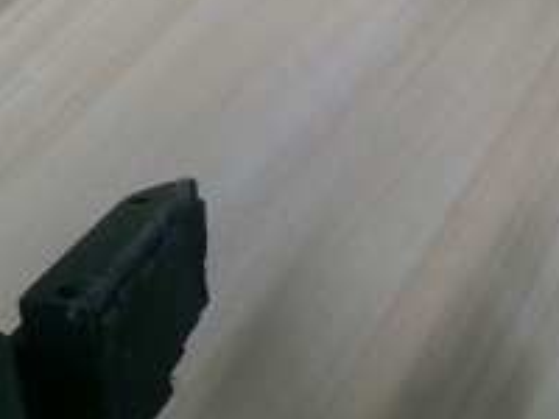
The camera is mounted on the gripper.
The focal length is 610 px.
The distance from the camera to point (473, 177) is 137 mm.
The nearer to the camera, of point (34, 333) and point (275, 12), is point (34, 333).
Weighing point (521, 250) against point (437, 6) for camera distance, the nearer is point (521, 250).
Point (213, 149) lies at a distance from point (275, 12) of about 42 mm.
Point (213, 149) sits 144 mm from the camera.
